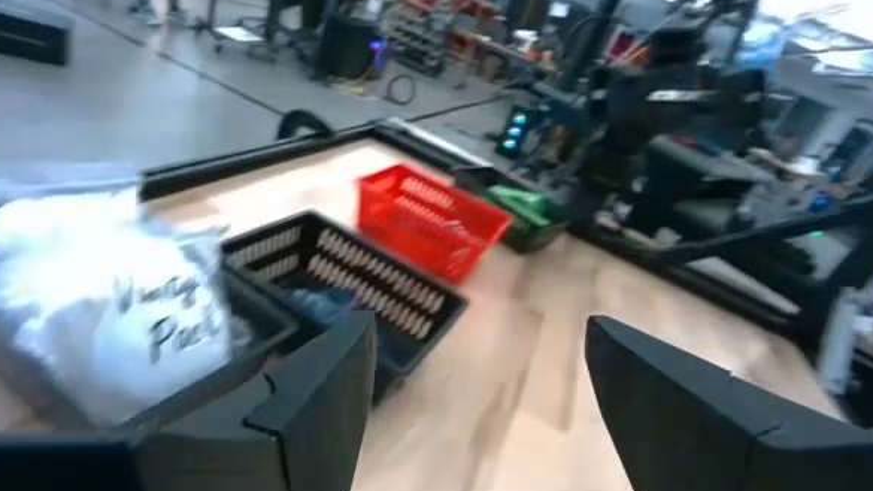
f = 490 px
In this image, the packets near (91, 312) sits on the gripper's left.
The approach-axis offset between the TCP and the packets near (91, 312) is nine centimetres.
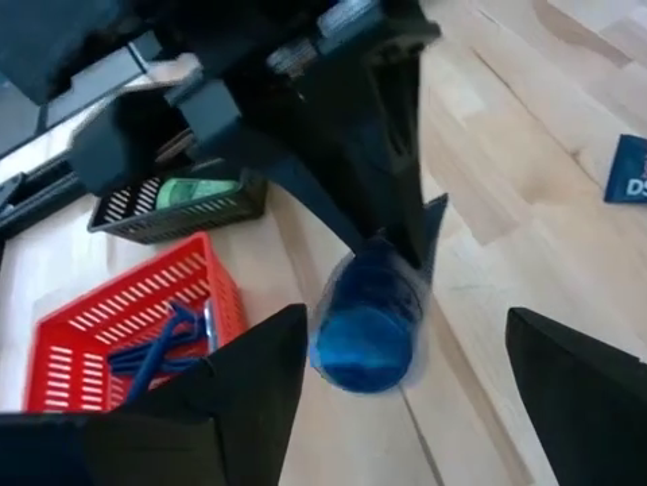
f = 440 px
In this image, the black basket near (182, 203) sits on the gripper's left.
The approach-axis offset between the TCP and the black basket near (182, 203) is twenty-five centimetres.
